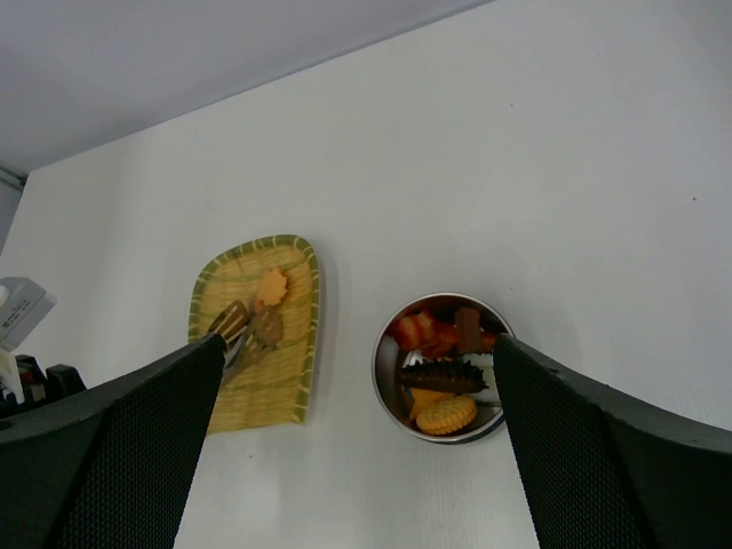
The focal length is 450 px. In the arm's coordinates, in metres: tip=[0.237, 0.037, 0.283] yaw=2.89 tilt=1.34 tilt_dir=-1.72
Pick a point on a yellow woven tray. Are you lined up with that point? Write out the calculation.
Yellow woven tray: pixel (268, 395)
Going straight down, the gripper lands at: (475, 426)
Offset right in the picture ≈ -0.205 m
Offset up in the picture ≈ 0.041 m
Picture right, in the arm's axes = (cos(yaw), sin(yaw)) = (cos(2.89), sin(2.89)) = (-0.969, 0.249)
Picture up, in the arm's axes = (-sin(yaw), cos(yaw)) = (-0.249, -0.969)
Move = offset right × picture right + offset up × picture up = -0.205 × (-0.969, 0.249) + 0.041 × (-0.249, -0.969) = (0.188, -0.091) m
Goal = tip + move = (0.237, 0.037) + (0.188, -0.091) = (0.425, -0.054) m
Distance to move = √(0.188² + (-0.091)²) = 0.209 m
Lined up (within 0.02 m)? 0.209 ≥ 0.02, so no
